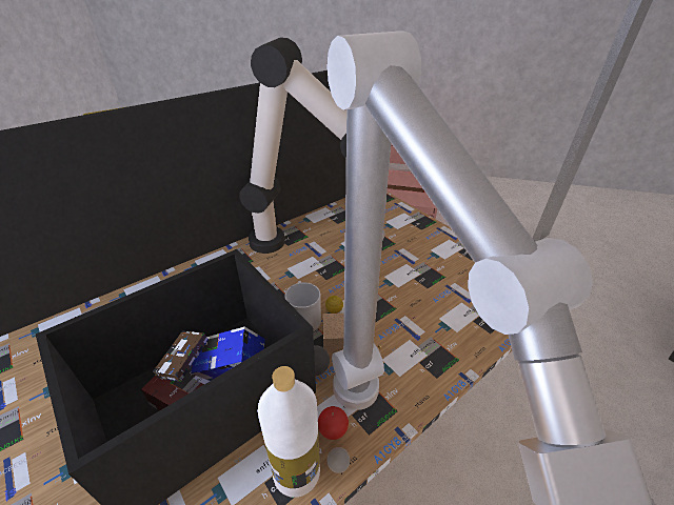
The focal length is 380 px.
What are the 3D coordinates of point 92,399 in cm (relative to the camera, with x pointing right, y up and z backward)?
(-52.4, -31.4, -80.8)

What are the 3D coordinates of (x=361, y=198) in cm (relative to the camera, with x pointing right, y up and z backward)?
(3.4, 7.4, -51.4)

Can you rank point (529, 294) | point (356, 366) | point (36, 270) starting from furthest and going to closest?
point (36, 270), point (356, 366), point (529, 294)

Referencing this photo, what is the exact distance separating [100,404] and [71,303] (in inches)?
13.91

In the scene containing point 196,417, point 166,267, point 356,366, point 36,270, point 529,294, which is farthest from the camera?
point 166,267

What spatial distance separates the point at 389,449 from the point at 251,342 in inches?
13.51

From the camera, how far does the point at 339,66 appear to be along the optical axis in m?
0.426

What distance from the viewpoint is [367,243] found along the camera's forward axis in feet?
1.834

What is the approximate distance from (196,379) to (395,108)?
0.671 metres

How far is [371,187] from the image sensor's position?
503 millimetres

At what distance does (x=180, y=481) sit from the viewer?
67.3 cm

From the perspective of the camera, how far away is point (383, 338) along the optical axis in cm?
95.5

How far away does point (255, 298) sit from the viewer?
2.852 ft

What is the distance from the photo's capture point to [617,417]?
166.2 cm

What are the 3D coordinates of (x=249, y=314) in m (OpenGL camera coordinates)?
(-0.226, -0.158, -0.970)

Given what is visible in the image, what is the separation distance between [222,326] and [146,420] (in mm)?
404

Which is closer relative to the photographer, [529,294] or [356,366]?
[529,294]

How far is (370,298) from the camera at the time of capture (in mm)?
632

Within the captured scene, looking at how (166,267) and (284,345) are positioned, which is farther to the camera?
(166,267)

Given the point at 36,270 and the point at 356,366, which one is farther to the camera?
the point at 36,270

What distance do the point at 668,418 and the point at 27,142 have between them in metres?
2.469

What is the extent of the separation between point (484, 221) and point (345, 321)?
0.375 meters

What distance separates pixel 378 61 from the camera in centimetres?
40.3
